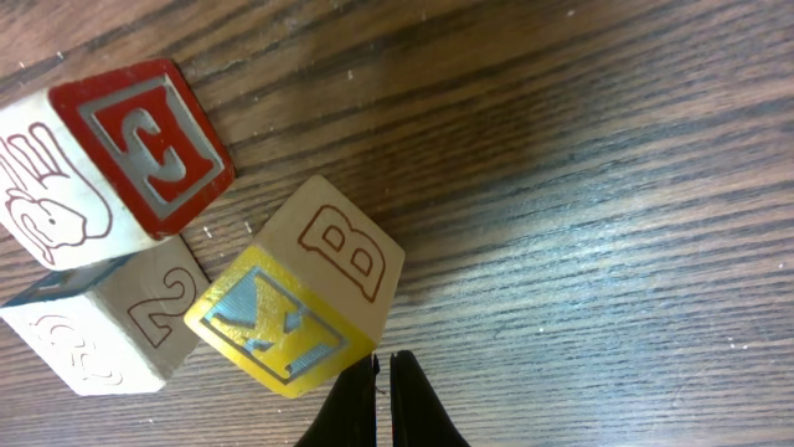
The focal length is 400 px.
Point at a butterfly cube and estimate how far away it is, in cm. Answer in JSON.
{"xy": [290, 312], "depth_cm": 7.3}
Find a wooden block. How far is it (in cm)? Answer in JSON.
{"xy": [117, 167], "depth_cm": 6.8}
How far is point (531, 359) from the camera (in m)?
0.109
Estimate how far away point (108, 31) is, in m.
0.086
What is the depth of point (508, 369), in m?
0.112
